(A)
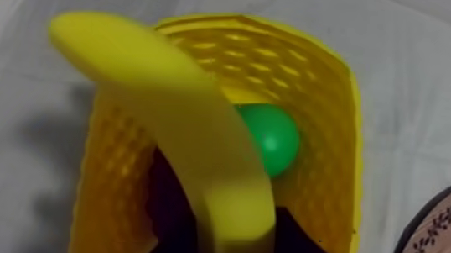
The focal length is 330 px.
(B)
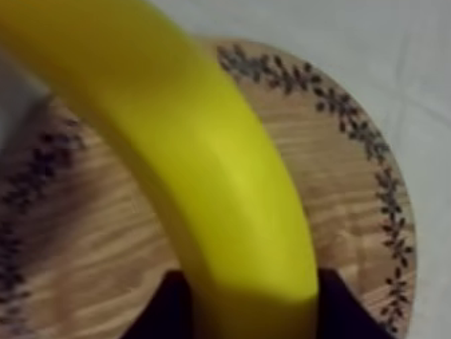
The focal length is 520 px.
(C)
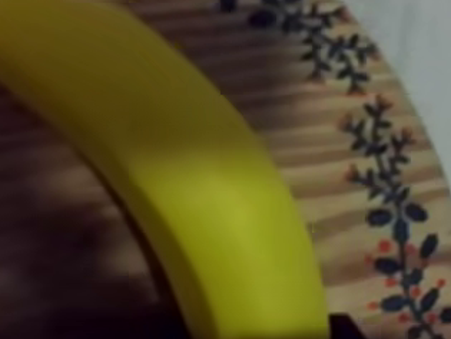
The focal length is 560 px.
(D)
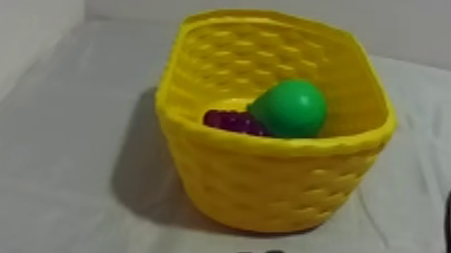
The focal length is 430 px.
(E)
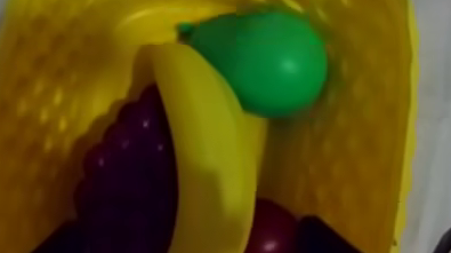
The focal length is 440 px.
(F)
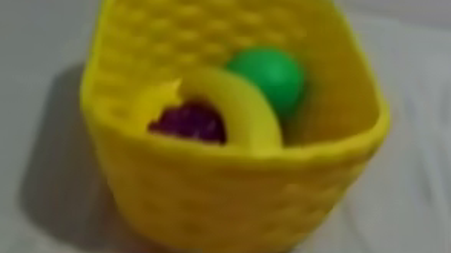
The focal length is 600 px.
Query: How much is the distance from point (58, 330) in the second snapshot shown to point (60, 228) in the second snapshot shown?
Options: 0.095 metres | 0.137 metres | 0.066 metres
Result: 0.066 metres
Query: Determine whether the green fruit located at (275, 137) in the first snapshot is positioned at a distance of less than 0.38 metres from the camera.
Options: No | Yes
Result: Yes
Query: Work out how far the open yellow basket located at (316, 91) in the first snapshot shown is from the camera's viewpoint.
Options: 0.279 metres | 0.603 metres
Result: 0.279 metres
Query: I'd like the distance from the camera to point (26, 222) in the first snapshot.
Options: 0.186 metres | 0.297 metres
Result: 0.297 metres
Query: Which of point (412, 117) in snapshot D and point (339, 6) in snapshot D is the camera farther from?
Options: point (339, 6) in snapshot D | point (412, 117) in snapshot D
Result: point (339, 6) in snapshot D
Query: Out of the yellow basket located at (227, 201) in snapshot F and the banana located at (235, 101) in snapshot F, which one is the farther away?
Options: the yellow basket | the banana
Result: the banana
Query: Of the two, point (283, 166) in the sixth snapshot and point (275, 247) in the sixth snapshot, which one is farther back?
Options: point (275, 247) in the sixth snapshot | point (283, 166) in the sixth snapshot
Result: point (275, 247) in the sixth snapshot
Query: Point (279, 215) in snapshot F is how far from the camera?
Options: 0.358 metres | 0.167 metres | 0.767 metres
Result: 0.358 metres
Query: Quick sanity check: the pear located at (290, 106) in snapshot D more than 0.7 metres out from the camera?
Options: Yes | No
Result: No
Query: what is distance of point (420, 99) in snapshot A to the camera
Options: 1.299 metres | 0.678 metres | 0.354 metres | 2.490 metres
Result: 0.354 metres
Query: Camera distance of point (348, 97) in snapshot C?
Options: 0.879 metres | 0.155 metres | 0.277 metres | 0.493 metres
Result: 0.155 metres
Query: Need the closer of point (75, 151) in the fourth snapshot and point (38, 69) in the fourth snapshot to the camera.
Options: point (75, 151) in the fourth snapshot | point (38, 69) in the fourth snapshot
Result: point (75, 151) in the fourth snapshot
